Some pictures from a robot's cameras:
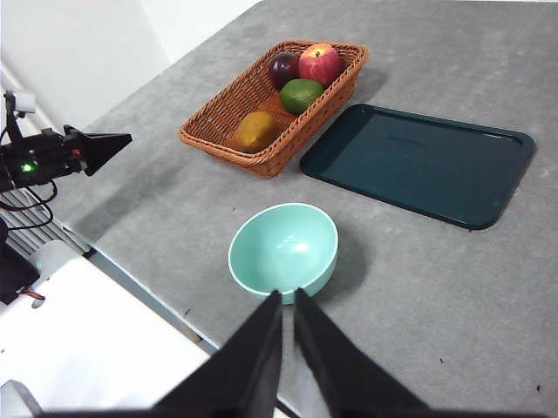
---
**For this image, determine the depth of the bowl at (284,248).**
18.2 in

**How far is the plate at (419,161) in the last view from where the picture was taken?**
20.1 in

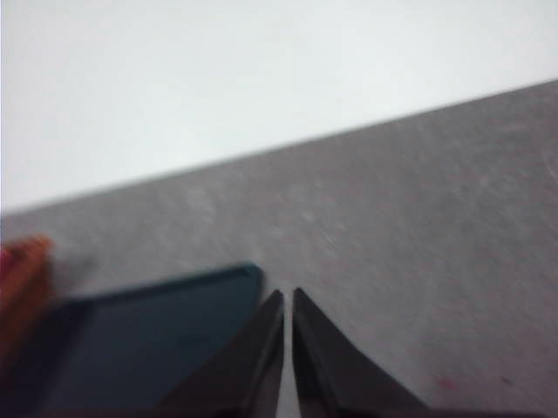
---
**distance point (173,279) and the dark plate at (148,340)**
3.3 in

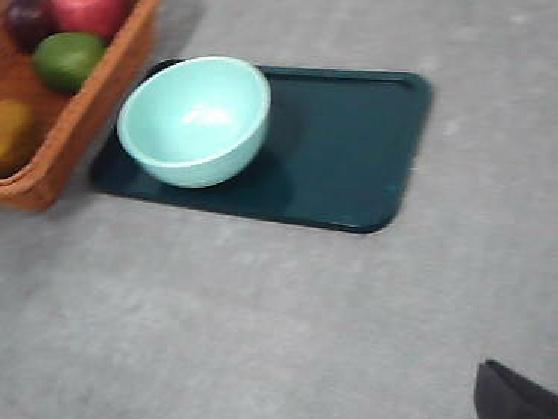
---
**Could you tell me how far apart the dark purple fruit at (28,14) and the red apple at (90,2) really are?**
2.8 in

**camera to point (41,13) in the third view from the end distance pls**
50.1 in

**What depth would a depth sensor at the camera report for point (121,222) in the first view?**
23.5 in

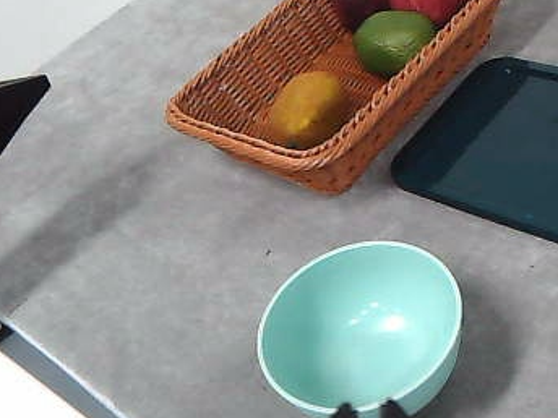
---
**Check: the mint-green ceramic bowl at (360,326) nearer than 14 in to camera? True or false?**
false

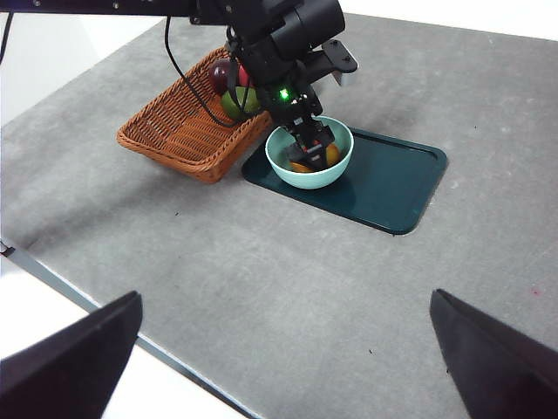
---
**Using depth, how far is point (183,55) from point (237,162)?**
15.2 in

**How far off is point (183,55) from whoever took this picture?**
33.9 in

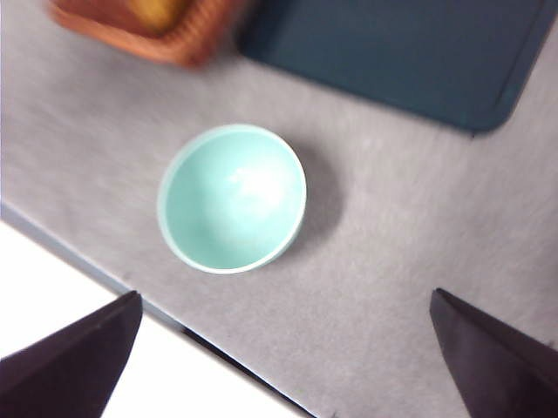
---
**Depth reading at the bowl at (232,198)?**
13.9 in

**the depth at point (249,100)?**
15.4 in

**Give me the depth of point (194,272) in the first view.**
19.5 in

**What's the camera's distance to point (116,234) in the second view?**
23.4 in

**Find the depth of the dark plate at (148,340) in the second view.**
14.6 in

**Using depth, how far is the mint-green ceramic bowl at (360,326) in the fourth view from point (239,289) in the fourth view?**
4.6 in

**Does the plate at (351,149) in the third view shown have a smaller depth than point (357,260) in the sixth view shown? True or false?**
false

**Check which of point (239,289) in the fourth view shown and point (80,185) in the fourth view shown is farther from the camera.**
point (80,185) in the fourth view shown

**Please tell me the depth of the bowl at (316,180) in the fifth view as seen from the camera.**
20.2 in

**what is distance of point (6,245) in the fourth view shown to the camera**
26.7 in

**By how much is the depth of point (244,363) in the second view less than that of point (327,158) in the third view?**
18.3 in

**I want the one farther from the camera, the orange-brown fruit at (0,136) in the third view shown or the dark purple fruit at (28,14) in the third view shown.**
the dark purple fruit

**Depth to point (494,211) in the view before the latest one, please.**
19.4 in

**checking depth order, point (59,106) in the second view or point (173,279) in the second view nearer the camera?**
point (173,279) in the second view

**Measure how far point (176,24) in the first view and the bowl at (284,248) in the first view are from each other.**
52.1 in

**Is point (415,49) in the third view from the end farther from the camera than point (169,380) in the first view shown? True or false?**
true

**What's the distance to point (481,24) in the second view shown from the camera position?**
24.2 in

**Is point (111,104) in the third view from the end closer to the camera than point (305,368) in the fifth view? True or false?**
false

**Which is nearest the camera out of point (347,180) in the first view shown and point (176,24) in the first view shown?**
point (347,180) in the first view shown

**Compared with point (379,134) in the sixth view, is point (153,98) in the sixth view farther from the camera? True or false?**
true

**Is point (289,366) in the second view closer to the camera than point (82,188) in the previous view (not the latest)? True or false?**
true

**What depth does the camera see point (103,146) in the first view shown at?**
21.5 in

